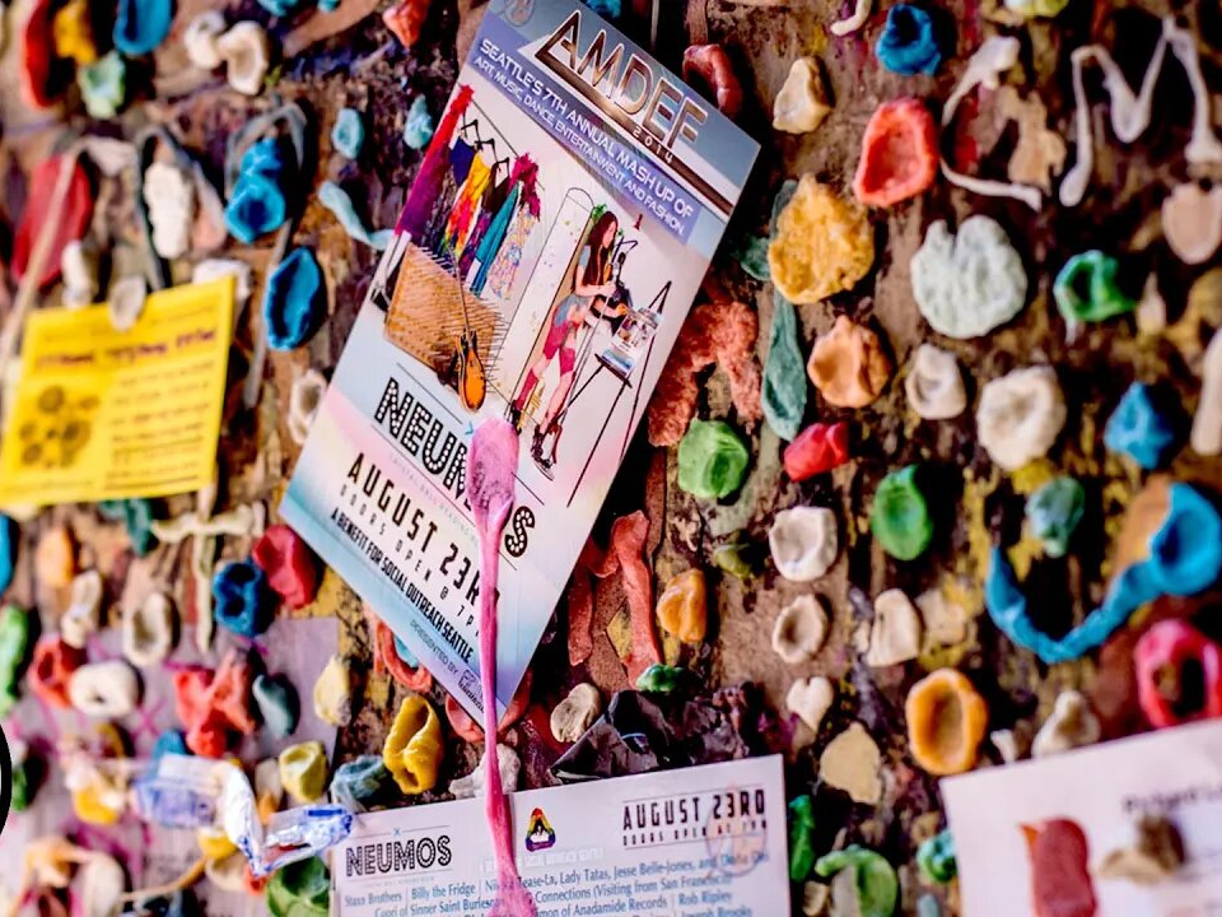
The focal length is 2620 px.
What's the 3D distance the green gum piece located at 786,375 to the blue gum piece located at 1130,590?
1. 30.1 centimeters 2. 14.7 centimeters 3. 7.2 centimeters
2.
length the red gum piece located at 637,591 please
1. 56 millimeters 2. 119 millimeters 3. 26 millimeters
1.
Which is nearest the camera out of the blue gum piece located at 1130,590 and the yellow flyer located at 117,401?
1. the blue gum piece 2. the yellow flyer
1.
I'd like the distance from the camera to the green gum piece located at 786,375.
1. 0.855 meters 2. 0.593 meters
1.
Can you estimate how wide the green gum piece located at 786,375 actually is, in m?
0.013 meters
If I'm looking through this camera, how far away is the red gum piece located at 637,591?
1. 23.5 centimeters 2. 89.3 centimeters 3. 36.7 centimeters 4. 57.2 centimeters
2.
